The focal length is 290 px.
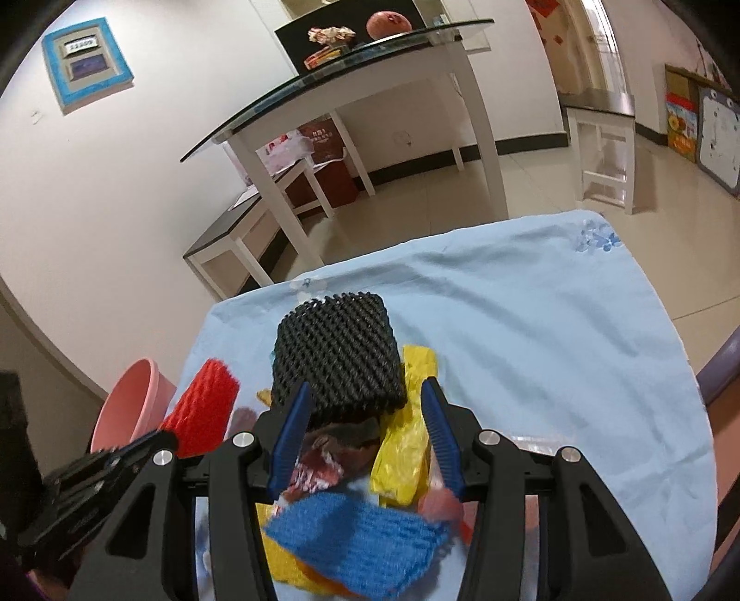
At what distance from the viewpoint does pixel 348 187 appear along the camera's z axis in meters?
1.75

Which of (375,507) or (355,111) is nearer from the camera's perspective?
(375,507)

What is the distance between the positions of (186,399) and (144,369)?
301mm

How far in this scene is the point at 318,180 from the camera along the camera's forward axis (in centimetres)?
167.8

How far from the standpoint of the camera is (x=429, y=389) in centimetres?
11.1

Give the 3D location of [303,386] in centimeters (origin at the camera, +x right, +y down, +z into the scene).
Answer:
(-2.7, 3.0, 11.4)

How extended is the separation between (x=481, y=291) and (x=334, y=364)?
134mm

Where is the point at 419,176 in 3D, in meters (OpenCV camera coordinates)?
(0.340, -0.894, 1.684)

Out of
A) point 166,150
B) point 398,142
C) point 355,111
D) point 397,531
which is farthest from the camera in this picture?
point 398,142

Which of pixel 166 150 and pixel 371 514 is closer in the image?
pixel 371 514

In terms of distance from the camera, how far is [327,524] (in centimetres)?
11.4

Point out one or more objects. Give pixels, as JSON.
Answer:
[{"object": "black net", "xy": [338, 352]}]

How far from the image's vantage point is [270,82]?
130.4cm

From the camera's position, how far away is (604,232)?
0.612 feet

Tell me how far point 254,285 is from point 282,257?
0.931ft

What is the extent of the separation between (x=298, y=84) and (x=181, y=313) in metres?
0.95

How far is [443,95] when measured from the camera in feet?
4.29

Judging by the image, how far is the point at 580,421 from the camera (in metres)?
0.12
